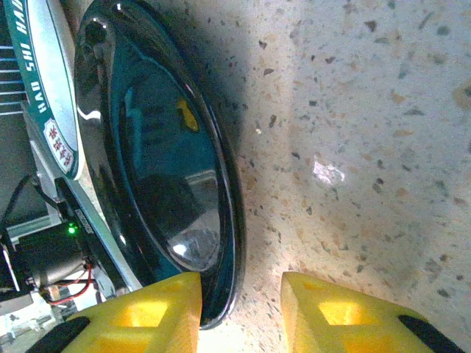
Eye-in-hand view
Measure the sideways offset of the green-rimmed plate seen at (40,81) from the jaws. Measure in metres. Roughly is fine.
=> left by 0.20 m
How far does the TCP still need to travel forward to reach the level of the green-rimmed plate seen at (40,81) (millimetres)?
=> around 225 mm
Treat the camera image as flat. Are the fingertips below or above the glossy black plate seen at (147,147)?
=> below
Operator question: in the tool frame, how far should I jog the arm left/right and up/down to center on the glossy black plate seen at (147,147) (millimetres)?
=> left by 44 mm, up by 25 mm
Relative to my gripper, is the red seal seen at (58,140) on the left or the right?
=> left
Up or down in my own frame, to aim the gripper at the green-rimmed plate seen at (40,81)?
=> up
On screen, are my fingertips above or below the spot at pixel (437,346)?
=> above
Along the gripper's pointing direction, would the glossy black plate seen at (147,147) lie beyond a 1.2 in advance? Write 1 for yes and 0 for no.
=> 1
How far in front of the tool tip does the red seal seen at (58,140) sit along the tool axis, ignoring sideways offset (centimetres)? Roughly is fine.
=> around 20 cm
